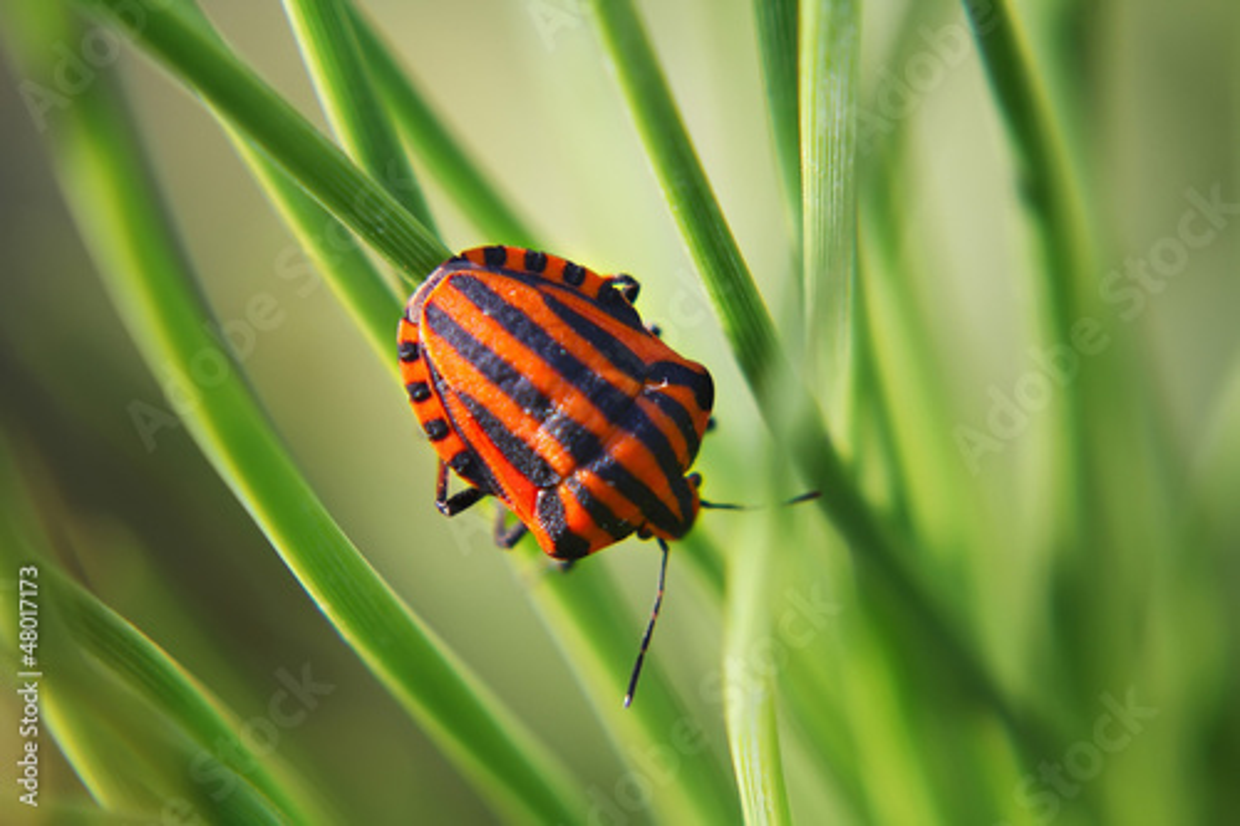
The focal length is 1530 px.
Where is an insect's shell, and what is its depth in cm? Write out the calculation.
Location: (554, 398)
Endpoints: (427, 279), (690, 524)
Size in the image = sqrt((690 - 427)**2 + (524 - 279)**2) = 359 px
Real size ~ 1.0 cm
Depth = focal length * real size / size in the image = 1530 * 1.0 / 359 = 4.3 cm
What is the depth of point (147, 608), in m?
0.045
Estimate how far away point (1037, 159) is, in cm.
3.6
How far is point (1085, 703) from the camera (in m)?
0.042
